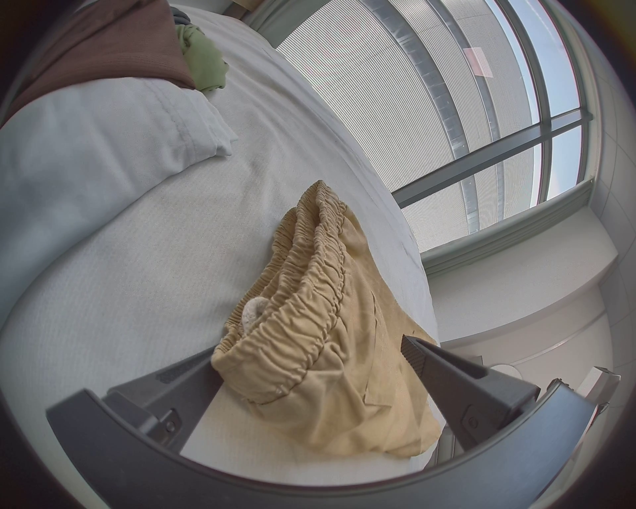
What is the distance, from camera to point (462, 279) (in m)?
1.511

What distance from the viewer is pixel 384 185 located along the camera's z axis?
39.39 inches

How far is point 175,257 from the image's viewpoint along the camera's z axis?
8.0cm

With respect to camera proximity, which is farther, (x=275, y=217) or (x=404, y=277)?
(x=404, y=277)

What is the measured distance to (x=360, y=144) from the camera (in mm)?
1040

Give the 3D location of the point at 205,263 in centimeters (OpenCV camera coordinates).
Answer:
(-6.9, 0.5, 9.4)

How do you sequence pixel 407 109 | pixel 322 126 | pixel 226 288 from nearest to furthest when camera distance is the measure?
pixel 226 288 → pixel 322 126 → pixel 407 109

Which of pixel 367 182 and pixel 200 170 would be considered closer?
pixel 200 170

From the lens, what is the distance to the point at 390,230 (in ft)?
1.769

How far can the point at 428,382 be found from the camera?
0.200 ft

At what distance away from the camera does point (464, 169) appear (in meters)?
0.948

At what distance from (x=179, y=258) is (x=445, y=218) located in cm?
177.3

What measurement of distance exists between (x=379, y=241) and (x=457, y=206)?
4.597ft

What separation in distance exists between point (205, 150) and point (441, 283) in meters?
2.174

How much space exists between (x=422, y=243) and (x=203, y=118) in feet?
6.084

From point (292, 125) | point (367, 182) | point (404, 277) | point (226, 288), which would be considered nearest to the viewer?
point (226, 288)

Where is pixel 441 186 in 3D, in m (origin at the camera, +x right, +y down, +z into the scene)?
(0.942, -0.524, 1.082)

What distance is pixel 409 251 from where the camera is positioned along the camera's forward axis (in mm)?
744

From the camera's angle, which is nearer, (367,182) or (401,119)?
(367,182)

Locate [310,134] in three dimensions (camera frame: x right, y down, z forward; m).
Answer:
(-0.015, -0.239, 0.297)

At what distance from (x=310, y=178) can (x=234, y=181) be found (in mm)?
128

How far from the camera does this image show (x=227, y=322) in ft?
0.291
